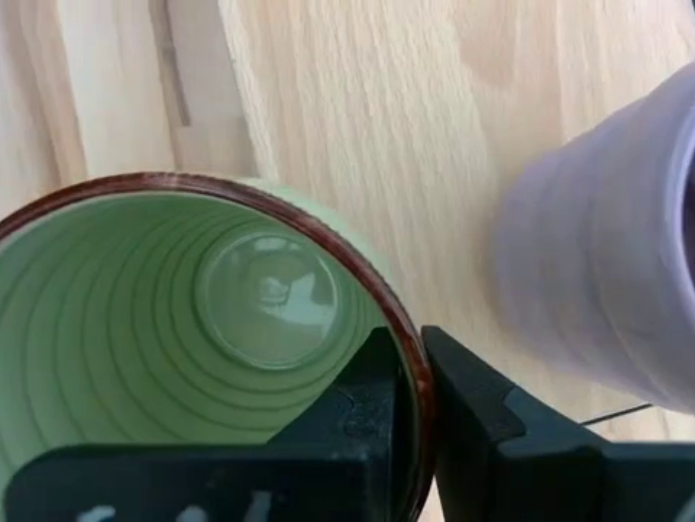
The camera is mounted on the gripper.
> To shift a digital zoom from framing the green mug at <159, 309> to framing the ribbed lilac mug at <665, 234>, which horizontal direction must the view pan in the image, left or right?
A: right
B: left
A
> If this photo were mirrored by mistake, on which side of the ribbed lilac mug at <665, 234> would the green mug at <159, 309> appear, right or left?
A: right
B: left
A
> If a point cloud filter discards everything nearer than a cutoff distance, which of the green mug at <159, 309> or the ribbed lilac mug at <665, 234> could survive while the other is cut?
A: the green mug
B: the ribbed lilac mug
A
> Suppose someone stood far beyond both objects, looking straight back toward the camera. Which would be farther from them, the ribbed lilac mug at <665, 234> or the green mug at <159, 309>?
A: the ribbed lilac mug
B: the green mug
A
